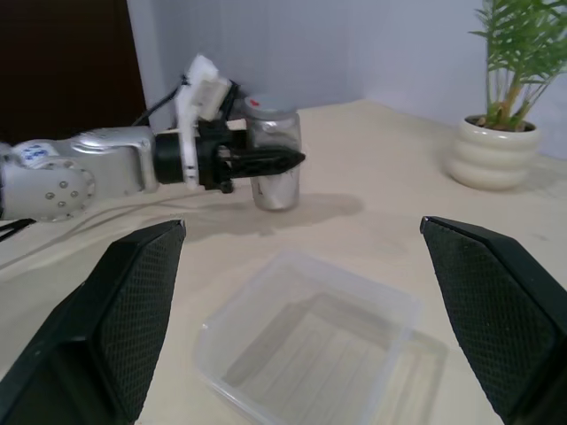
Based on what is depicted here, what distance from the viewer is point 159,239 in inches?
3.31

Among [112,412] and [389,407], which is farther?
[389,407]

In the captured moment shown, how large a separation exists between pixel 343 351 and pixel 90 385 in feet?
0.72

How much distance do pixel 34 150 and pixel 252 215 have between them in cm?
22.2

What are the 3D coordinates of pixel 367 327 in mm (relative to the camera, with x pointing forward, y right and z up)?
(268, 69, -90)

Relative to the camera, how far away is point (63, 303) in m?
0.06

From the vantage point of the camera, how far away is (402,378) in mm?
232

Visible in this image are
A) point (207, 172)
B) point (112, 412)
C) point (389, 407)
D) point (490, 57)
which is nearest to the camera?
point (112, 412)

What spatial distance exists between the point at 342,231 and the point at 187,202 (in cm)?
19.4

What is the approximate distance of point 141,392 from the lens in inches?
2.79

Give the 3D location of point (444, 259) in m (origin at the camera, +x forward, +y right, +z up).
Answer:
(0.092, 0.044, -0.013)

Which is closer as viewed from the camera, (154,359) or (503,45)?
(154,359)

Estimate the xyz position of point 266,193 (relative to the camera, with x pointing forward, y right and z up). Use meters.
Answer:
(0.383, -0.012, 0.018)

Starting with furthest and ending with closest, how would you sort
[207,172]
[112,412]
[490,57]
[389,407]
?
[490,57]
[207,172]
[389,407]
[112,412]

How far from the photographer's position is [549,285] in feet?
0.21

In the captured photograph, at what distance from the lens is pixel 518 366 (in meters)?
0.06

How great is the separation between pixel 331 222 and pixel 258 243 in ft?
0.30

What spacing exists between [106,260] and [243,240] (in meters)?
0.30

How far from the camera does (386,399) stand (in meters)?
0.22

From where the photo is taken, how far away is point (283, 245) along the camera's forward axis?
1.186 feet

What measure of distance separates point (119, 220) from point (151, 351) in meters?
0.36

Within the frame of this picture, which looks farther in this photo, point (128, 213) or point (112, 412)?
point (128, 213)

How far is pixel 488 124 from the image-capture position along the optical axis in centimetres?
48.3
